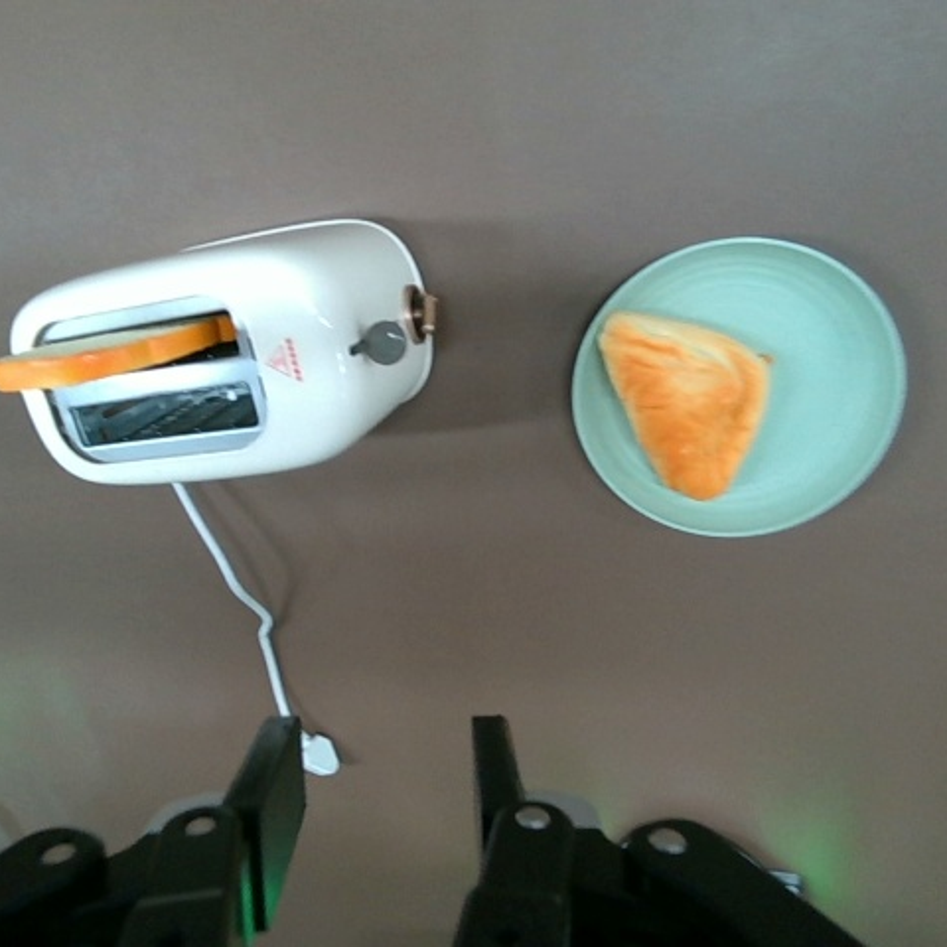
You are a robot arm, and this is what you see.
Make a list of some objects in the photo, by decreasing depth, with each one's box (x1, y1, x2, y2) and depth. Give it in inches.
light green plate: [572, 237, 906, 537]; 18.8 in
bread slice: [598, 312, 769, 501]; 18.5 in
white toaster: [10, 219, 436, 483]; 15.6 in

